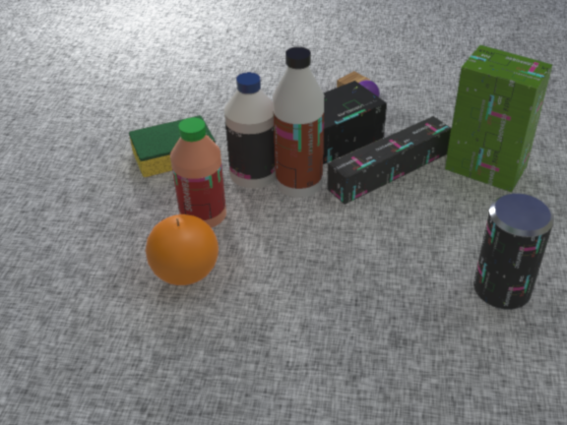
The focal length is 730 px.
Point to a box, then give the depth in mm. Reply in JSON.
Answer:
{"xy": [388, 159], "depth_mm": 945}

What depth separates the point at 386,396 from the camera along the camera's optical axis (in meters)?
0.728

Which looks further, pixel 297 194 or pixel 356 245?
pixel 297 194

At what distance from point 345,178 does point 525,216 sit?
0.249 metres

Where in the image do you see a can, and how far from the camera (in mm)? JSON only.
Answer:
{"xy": [512, 250], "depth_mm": 743}

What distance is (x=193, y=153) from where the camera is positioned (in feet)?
2.786

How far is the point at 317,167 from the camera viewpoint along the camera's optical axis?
0.938m

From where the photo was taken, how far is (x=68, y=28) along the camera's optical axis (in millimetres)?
1311

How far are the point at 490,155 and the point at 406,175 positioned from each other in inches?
4.58

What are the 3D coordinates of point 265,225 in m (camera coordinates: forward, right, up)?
(0.919, -0.023, -0.017)

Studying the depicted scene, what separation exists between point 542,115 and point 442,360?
19.70 inches

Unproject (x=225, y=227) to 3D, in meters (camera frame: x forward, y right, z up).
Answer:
(0.918, -0.072, -0.019)

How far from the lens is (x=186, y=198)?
0.886 m

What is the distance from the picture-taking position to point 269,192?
967 mm

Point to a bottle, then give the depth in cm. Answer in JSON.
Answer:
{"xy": [198, 173], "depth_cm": 85.7}

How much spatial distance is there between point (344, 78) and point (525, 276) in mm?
491

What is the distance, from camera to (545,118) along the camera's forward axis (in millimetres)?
1081

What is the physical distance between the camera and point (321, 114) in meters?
0.890
